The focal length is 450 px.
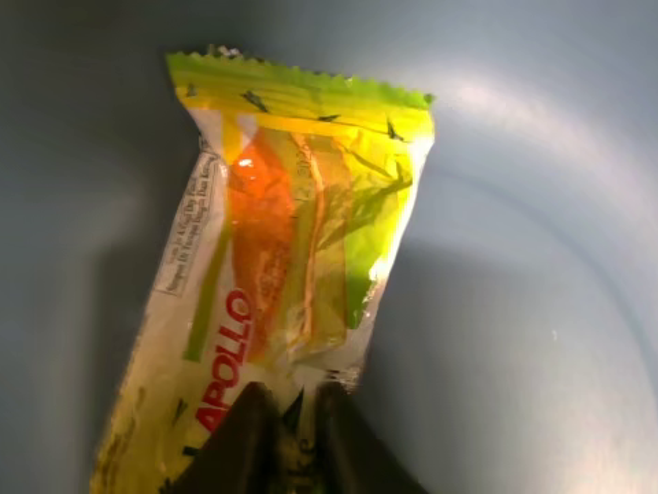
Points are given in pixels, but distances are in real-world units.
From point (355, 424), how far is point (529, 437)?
0.047 metres

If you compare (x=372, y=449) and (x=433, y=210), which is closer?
(x=372, y=449)

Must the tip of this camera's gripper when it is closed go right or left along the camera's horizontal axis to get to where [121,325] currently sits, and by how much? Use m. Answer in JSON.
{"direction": "left", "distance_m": 0.042}

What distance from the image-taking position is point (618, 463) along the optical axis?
0.095 m

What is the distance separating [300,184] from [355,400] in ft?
0.161

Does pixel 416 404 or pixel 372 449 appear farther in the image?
pixel 416 404

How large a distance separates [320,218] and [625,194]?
6.7 centimetres

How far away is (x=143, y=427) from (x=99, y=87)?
7.4cm

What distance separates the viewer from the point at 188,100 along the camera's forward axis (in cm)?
9.8

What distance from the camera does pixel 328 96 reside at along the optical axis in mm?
99

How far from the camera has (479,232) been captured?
104 millimetres

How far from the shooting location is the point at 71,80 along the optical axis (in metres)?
0.089

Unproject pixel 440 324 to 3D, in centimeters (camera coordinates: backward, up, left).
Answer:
(-10.2, -1.7, -2.5)

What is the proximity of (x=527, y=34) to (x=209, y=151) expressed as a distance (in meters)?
0.070

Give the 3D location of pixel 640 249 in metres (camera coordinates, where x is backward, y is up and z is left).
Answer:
(-0.101, 0.000, -0.067)

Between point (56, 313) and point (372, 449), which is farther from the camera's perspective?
point (56, 313)

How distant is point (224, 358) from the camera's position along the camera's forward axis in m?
0.091

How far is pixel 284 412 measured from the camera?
0.086 metres

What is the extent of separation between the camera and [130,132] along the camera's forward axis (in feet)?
0.328

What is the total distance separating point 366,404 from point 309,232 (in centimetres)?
4.0

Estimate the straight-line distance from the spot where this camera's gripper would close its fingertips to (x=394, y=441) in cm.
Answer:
2.5

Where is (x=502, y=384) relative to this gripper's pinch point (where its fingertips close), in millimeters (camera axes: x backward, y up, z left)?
(-5, 4, -47)

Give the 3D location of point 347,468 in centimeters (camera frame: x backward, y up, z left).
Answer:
(-6.1, -3.0, -0.2)

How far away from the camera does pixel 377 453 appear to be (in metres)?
0.064
